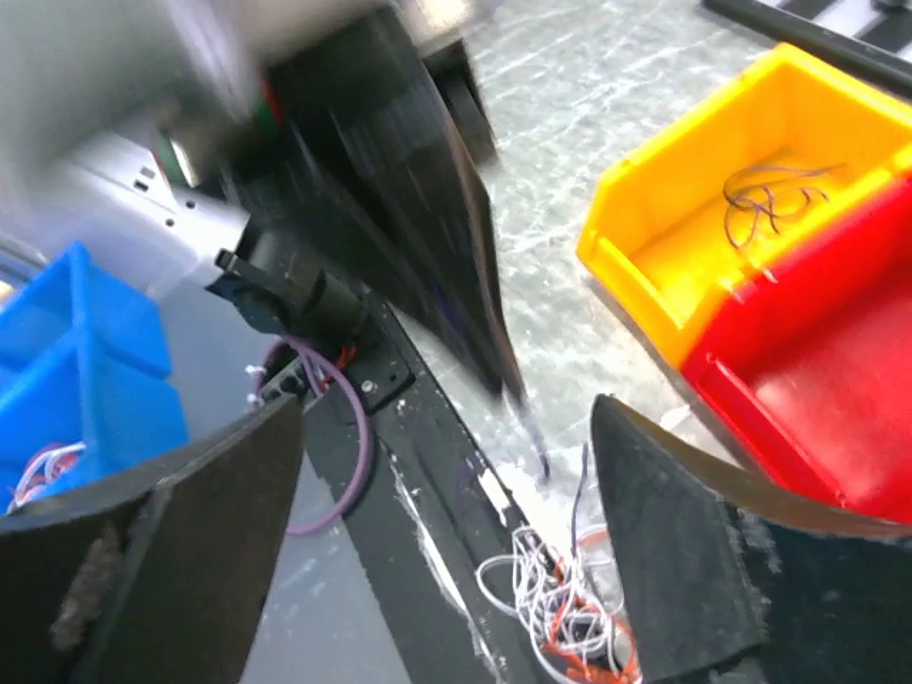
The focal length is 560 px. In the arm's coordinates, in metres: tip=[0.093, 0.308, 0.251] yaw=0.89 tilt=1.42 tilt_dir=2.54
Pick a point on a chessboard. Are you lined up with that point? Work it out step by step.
Chessboard: pixel (859, 36)
Spot straight below the gripper: (647, 549)
Error right in the picture ≈ 0.204 m
Error up in the picture ≈ 0.330 m
Picture right, in the arm's axes = (cos(yaw), sin(yaw)) = (cos(0.89), sin(0.89)) = (0.629, 0.777)
Picture up, in the arm's axes = (-sin(yaw), cos(yaw)) = (-0.777, 0.629)
Move = error right * picture right + error up * picture up = 0.204 * (0.629, 0.777) + 0.330 * (-0.777, 0.629) = (-0.128, 0.366) m
Goal = tip + move = (0.093, 0.308) + (-0.128, 0.366) = (-0.035, 0.674) m
Length of the move = sqrt((-0.128)^2 + 0.366^2) = 0.388 m
Lined up (within 0.02 m)? 0.388 >= 0.02, so no
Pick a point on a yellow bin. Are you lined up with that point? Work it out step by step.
Yellow bin: pixel (670, 245)
Spot straight below the gripper: (647, 549)
Error right in the picture ≈ 0.049 m
Error up in the picture ≈ 0.208 m
Picture right, in the arm's axes = (cos(yaw), sin(yaw)) = (cos(0.89), sin(0.89)) = (0.629, 0.777)
Picture up, in the arm's axes = (-sin(yaw), cos(yaw)) = (-0.777, 0.629)
Move = error right * picture right + error up * picture up = 0.049 * (0.629, 0.777) + 0.208 * (-0.777, 0.629) = (-0.131, 0.169) m
Goal = tip + move = (0.093, 0.308) + (-0.131, 0.169) = (-0.038, 0.477) m
Length of the move = sqrt((-0.131)^2 + 0.169^2) = 0.214 m
Lined up (within 0.02 m)? 0.214 >= 0.02, so no
